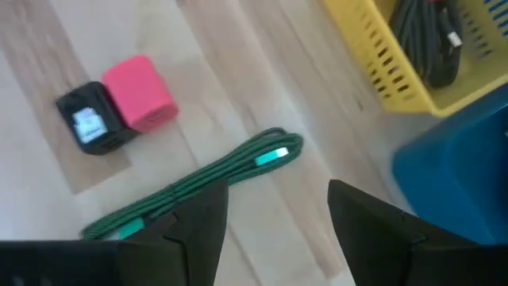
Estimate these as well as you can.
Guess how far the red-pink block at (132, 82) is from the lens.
6.5 in
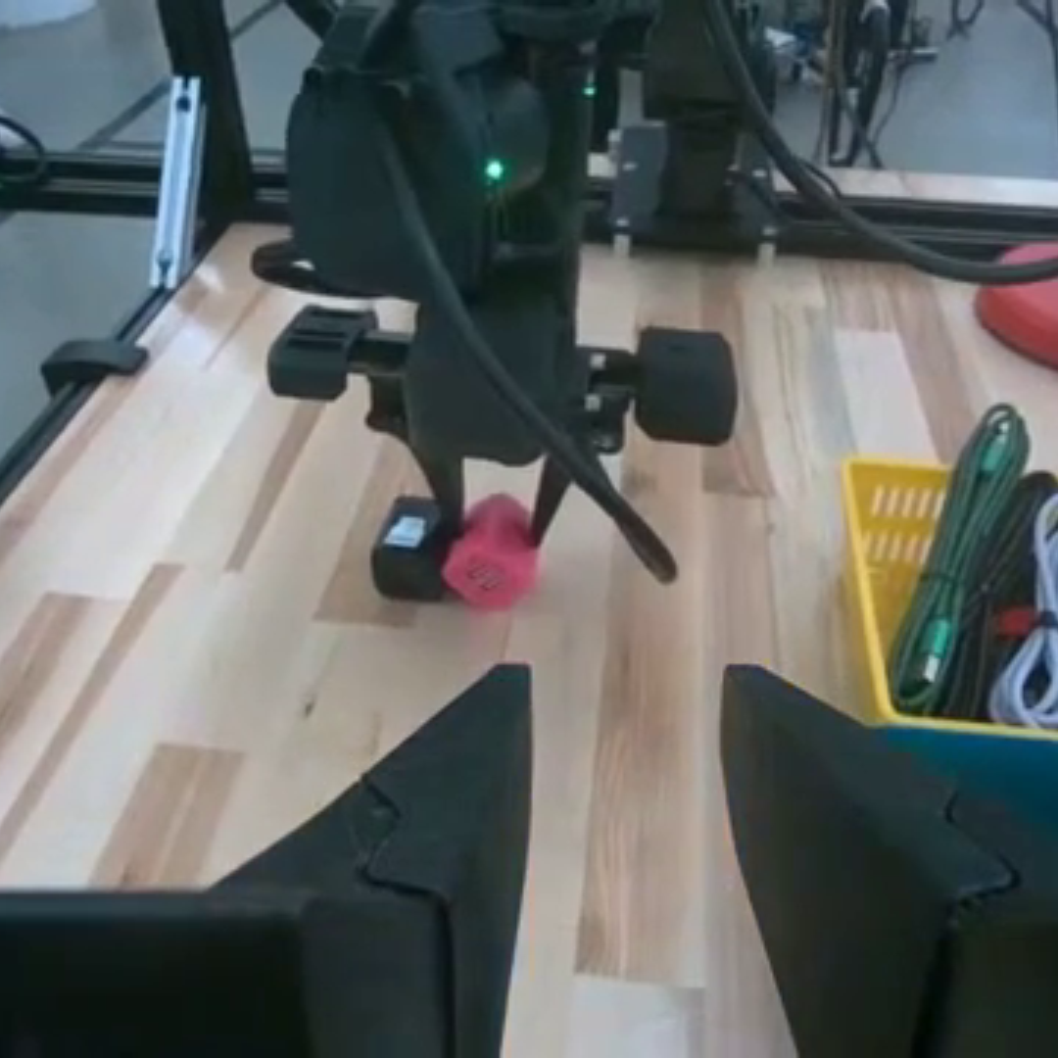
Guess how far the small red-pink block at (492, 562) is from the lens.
16.7 in
